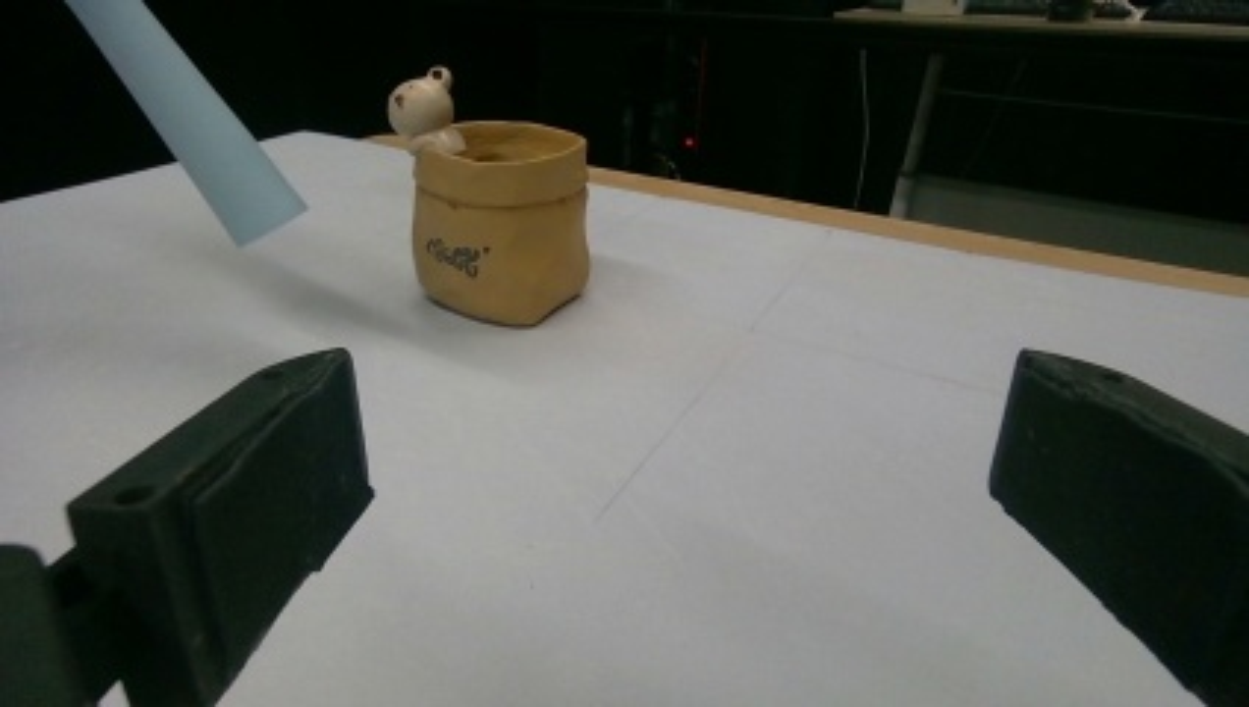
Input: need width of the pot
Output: about 0.077 m
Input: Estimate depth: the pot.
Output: about 0.268 m
